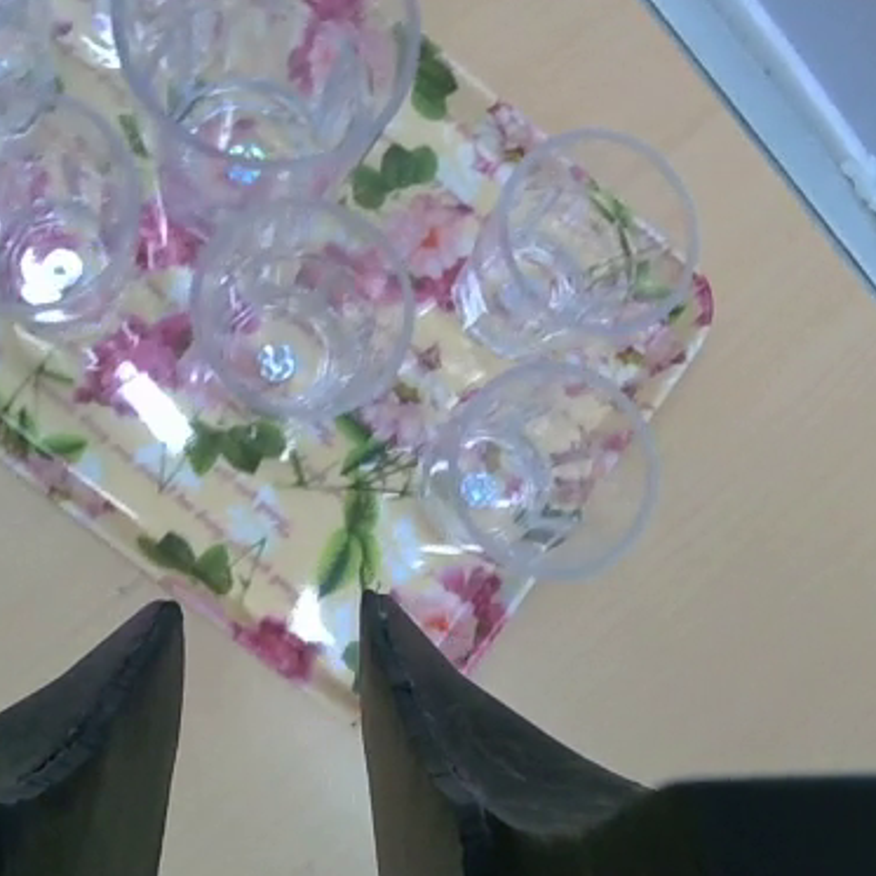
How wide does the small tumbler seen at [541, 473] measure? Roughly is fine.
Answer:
Approximately 8 centimeters.
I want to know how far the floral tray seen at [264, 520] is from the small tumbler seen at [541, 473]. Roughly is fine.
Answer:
Approximately 10 centimeters.
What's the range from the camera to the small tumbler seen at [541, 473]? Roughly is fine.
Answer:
Approximately 34 centimeters.
